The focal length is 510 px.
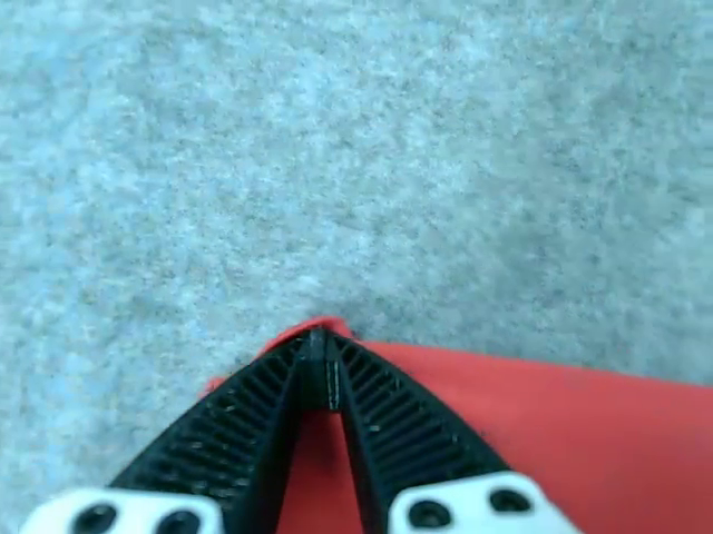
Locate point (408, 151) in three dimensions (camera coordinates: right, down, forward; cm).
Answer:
(2.1, -3.5, 16.2)

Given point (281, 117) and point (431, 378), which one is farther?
point (281, 117)

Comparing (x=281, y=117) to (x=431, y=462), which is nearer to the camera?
(x=431, y=462)

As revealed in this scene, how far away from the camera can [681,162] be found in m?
0.163

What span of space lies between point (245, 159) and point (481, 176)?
75 mm

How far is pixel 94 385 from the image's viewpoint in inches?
5.79

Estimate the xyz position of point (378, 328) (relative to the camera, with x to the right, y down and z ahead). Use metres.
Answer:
(0.011, 0.021, 0.153)

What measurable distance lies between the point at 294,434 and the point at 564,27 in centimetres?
15.5

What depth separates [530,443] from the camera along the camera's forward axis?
13.2 centimetres

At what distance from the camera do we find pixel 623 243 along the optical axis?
6.27 inches

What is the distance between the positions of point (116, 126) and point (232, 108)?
0.120 ft

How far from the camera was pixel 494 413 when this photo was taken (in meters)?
0.133

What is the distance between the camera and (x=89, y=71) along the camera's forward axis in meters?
0.163

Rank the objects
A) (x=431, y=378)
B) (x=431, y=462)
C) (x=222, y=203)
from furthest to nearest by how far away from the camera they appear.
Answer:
(x=222, y=203) → (x=431, y=378) → (x=431, y=462)

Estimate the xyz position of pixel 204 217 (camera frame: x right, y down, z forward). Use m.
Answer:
(-0.043, -0.014, 0.157)

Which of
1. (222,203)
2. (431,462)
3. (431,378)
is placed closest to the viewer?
(431,462)

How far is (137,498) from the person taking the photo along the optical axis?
0.074 metres

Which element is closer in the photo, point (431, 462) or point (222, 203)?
point (431, 462)

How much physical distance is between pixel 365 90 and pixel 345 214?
1.63 inches

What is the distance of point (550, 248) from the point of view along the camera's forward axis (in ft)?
0.520

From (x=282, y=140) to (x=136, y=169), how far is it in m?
0.046

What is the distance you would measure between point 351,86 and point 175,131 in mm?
58

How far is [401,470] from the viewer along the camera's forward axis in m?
0.084
